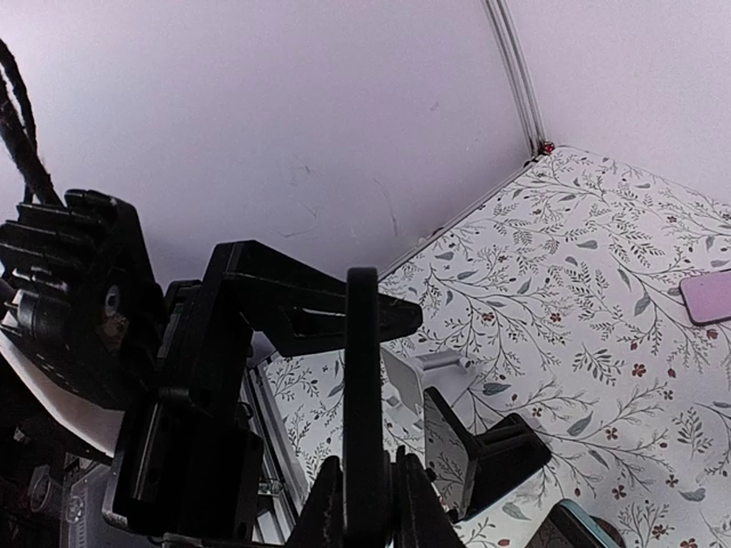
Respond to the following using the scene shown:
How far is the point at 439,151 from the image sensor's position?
67.0 cm

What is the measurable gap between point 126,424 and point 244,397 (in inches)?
20.11

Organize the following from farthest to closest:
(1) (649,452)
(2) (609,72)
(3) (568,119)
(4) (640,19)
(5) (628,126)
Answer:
(3) (568,119) > (5) (628,126) > (2) (609,72) > (4) (640,19) > (1) (649,452)

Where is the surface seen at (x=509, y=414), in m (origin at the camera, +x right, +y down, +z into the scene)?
(0.150, 0.150, 0.371)

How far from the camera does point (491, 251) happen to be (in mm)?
575

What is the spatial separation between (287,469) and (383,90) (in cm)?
57.5

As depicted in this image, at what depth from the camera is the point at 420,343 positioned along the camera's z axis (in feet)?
1.693

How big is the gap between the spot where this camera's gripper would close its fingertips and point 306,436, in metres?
0.432

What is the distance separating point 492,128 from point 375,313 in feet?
2.346

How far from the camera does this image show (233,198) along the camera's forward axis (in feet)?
1.818

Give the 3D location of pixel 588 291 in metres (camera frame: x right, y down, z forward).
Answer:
(0.284, 0.026, 0.443)

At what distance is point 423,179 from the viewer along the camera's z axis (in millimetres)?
683

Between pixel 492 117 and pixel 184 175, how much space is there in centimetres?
55.7

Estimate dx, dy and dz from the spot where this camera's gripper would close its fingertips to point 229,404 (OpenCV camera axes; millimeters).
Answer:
(-59, 3, 55)

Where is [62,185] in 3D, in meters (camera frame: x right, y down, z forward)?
(-0.432, -0.122, 0.424)

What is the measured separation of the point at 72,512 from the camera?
523mm

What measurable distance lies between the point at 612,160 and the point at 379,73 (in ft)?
1.435

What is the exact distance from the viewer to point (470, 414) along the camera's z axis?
0.409 m

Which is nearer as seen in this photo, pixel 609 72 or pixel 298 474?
pixel 298 474

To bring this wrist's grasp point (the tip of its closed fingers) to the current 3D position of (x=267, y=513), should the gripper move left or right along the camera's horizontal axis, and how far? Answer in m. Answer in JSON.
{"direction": "left", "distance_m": 0.127}

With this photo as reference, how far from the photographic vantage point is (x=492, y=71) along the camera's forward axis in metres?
0.634

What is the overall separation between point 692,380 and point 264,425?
0.557m

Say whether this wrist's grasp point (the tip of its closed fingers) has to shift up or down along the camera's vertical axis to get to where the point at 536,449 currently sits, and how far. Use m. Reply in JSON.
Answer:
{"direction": "down", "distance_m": 0.124}

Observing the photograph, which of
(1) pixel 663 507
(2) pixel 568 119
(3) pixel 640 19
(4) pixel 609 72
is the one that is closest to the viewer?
(1) pixel 663 507

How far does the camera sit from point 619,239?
18.51 inches

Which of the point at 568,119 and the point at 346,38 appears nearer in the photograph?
the point at 346,38

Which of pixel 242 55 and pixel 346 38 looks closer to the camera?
pixel 242 55
